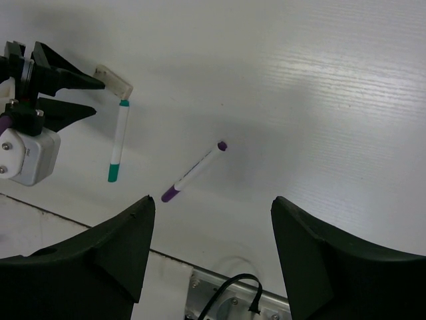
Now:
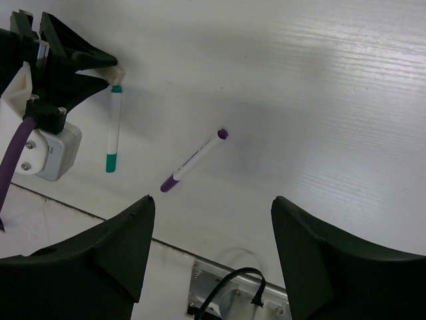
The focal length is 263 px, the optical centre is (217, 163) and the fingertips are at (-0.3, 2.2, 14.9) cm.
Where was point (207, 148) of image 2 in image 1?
[207, 159]
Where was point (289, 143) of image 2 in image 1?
[283, 154]
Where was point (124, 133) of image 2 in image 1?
[128, 145]
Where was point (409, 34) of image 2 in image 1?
[382, 60]
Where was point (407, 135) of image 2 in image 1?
[386, 145]
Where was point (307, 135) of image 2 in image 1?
[299, 147]
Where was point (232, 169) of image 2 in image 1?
[231, 179]
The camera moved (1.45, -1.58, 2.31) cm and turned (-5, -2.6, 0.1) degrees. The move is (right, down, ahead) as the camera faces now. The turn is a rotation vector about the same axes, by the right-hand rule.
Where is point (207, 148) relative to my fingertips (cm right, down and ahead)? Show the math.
Same point in image 1: (207, 159)
Lens distortion: small
Without the rotation = (207, 159) rotated by (5, 2.6, -0.1) degrees = (219, 136)
Disparity in x = 219 − 207 = 12 px
Pixels from centre = 219 − 217 = 2 px
Depth = (focal length × move right − pixels from centre × move ahead) / disparity = (263 × 1.45 − 2 × 2.31) / 12 = (381.35 − 4.62) / 12 = 376.73 / 12 = 31.4 cm
Right of the camera = (x − centre x) × depth / focal length = (207 − 217) × 31.4 / 263 = -1.2 cm
Down from the camera = (y − centre y) × depth / focal length = (148 − 163) × 31.4 / 263 = -1.8 cm
From the fingertips = (right, down, depth) − fingertips = (-1.2, -1.8, 31.4) − (-0.3, 2.2, 14.9) = (-0.9, -4.0, 16.5) cm
Between the fingers? no
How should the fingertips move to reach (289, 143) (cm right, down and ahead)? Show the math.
Same point in image 1: (283, 154)
Lens distortion: small
Without the rotation = (283, 154) rotated by (5, 2.6, -0.1) degrees = (296, 131)
Disparity in y = 131 − 143 = -12 px
Pixels from centre = 131 − 163 = -32 px
Depth = (focal length × move down − pixels from centre × move ahead) / disparity = (263 × (-1.58) − (-32) × 2.31) / (-12) = (-415.54 − (-73.92)) / (-12) = -341.62 / (-12) = 28.5 cm
Right of the camera = (x − centre x) × depth / focal length = (289 − 217) × 28.5 / 263 = 7.8 cm
Down from the camera = (y − centre y) × depth / focal length = (143 − 163) × 28.5 / 263 = -2.2 cm
From the fingertips = (right, down, depth) − fingertips = (7.8, -2.2, 28.5) − (-0.3, 2.2, 14.9) = (8.1, -4.4, 13.6) cm
Between the fingers? no
